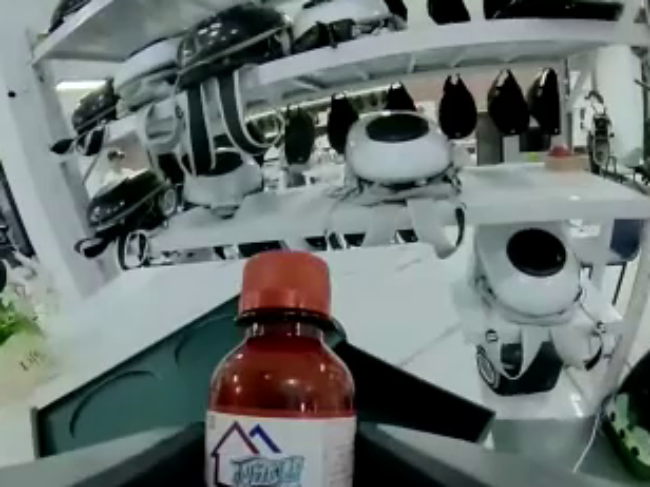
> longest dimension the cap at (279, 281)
Roughly 3.1 cm
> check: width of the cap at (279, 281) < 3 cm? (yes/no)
Yes
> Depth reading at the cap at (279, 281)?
Roughly 10.7 cm
